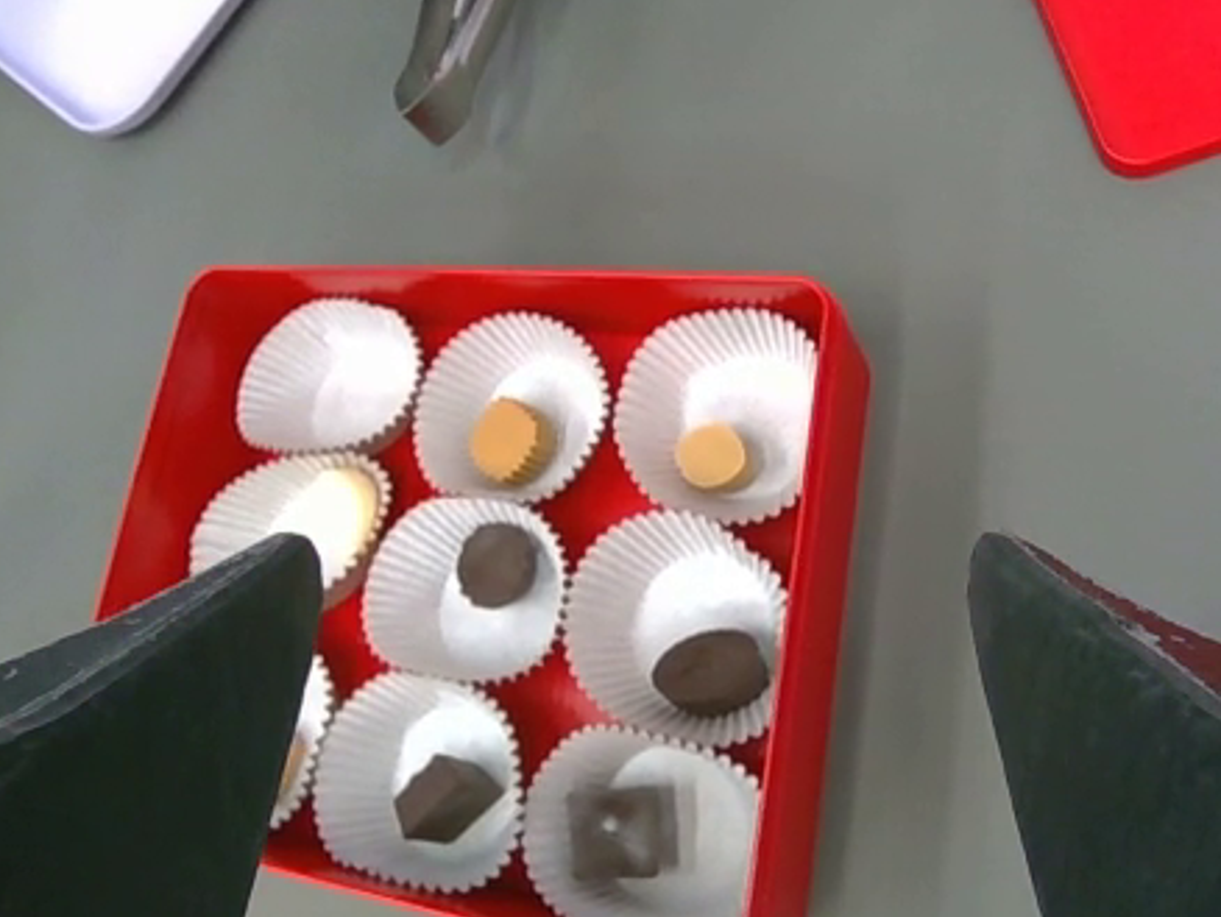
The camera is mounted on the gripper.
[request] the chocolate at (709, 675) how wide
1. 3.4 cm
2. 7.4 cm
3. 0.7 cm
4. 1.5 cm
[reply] 1
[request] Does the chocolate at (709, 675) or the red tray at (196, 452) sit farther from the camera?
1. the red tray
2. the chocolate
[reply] 1
